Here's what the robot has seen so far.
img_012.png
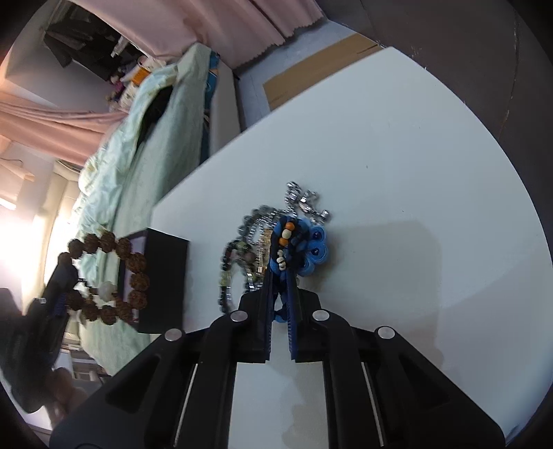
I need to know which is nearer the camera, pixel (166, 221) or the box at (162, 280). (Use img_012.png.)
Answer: the box at (162, 280)
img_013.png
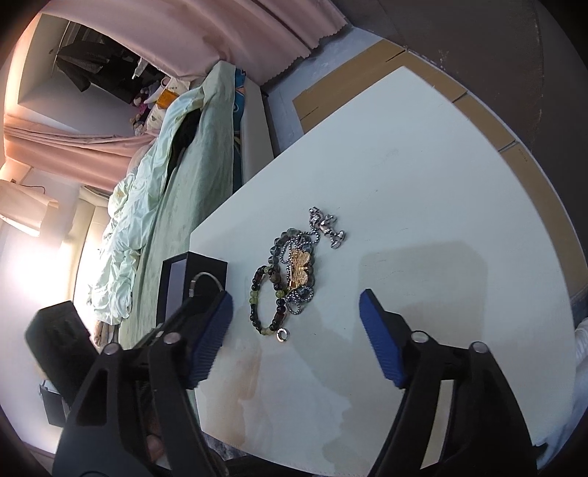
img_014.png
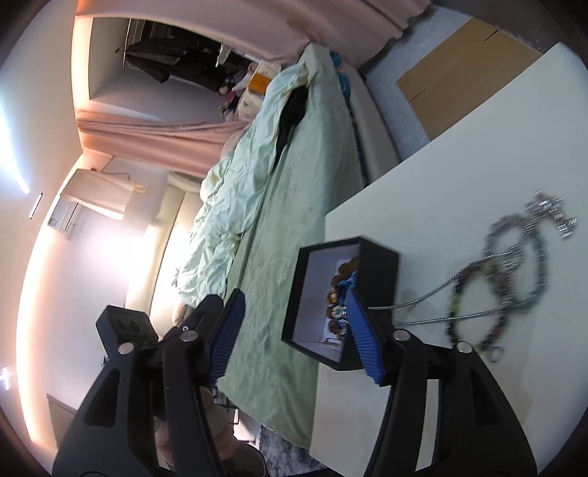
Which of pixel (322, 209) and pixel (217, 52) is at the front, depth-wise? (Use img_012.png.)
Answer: pixel (322, 209)
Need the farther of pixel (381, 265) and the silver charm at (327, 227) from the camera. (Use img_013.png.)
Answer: the silver charm at (327, 227)
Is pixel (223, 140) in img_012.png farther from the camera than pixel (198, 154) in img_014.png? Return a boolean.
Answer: false
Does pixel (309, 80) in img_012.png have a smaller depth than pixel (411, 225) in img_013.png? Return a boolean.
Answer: false
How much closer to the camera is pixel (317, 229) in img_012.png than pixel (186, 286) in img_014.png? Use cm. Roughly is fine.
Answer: 115 cm
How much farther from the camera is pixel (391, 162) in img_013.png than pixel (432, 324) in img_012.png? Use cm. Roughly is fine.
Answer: 9 cm
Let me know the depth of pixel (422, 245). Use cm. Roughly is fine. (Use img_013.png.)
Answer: around 14 cm
